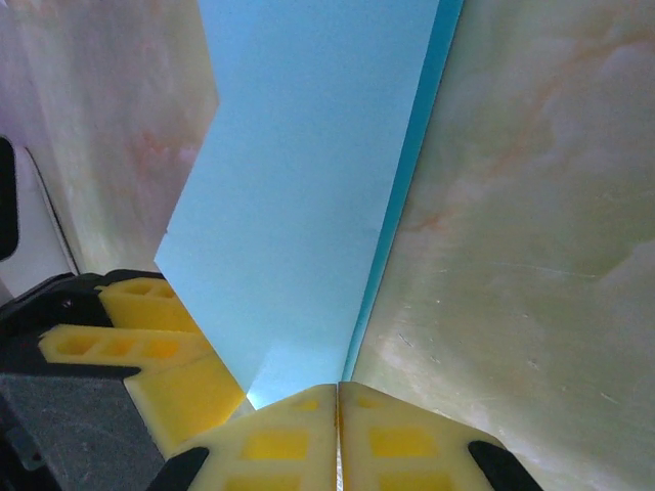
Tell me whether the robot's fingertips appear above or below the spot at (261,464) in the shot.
above
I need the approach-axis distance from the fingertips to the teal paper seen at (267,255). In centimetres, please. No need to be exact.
4 cm
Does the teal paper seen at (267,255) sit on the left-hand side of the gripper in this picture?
yes
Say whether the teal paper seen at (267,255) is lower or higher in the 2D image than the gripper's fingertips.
higher
